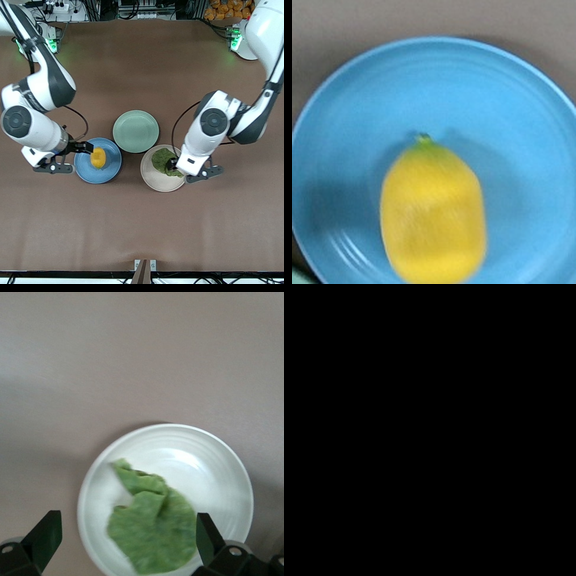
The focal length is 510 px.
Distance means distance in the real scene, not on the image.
How long would a straight line from point <360, 28> to point <449, 76> be? The segment joining point <360, 28> and point <449, 76> has a length of 65 mm.
Tell me the distance from the viewpoint to the blue plate located at <541, 151>. Relative to the camera, the blue plate located at <541, 151> sits at a depth of 308 mm.
how about point <449, 76>, is it farther than 750 mm from the camera
Yes or no? no
Looking at this photo, what's the depth of the lemon located at <433, 217>? The camera sees the lemon located at <433, 217> at a depth of 281 mm.
i need the depth for point <360, 28> Point <360, 28> is at a depth of 320 mm.
In three-dimensional space, how far apart are the lemon located at <433, 217> and point <490, 45>? Measured in 3D, the distance from the lemon located at <433, 217> to point <490, 45> is 109 mm.
